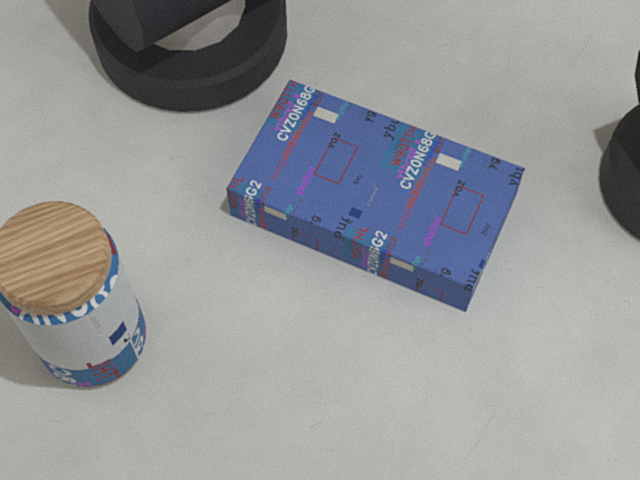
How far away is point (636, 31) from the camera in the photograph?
753mm

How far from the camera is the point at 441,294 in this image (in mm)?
644

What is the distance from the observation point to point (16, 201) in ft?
2.259

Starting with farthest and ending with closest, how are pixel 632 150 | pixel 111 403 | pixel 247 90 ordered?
pixel 247 90
pixel 632 150
pixel 111 403

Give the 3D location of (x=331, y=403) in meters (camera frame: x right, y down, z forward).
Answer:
(0.007, 0.099, 0.623)

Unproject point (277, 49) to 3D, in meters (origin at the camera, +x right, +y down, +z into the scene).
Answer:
(-0.030, -0.133, 0.720)

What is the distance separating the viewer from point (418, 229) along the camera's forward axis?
63.6 cm

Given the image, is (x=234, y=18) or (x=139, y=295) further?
(x=234, y=18)

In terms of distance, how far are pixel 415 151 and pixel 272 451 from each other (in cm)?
21.0

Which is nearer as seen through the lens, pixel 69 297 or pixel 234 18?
pixel 69 297

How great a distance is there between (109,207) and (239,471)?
20.1 centimetres

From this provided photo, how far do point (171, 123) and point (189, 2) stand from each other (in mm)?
107

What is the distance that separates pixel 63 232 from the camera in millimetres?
539

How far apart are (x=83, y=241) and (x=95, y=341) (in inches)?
2.54

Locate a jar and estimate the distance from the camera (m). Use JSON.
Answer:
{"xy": [70, 293], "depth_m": 0.523}

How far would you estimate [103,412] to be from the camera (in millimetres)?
621

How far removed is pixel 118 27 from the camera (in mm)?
675

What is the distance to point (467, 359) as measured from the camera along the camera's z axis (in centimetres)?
63.6
